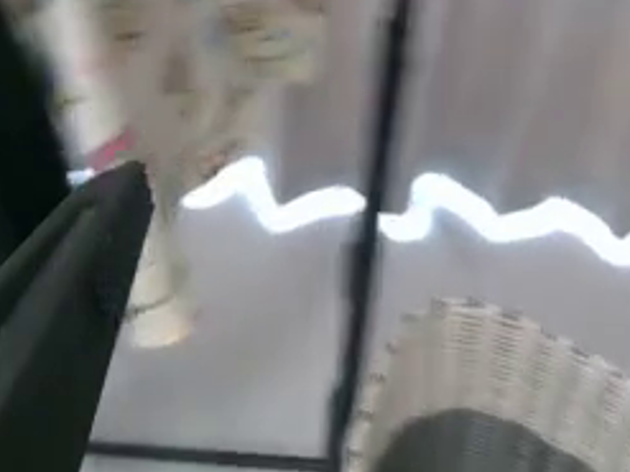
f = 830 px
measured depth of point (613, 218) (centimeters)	148.4
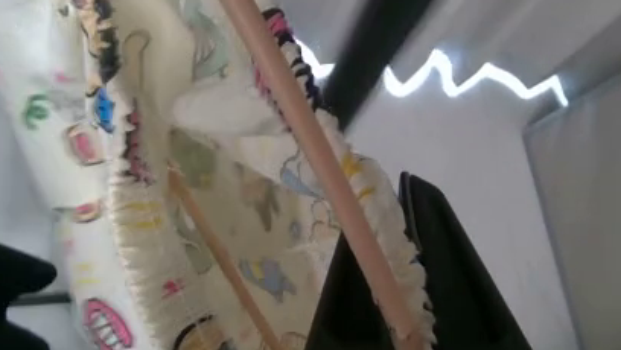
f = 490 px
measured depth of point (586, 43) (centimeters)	121.2
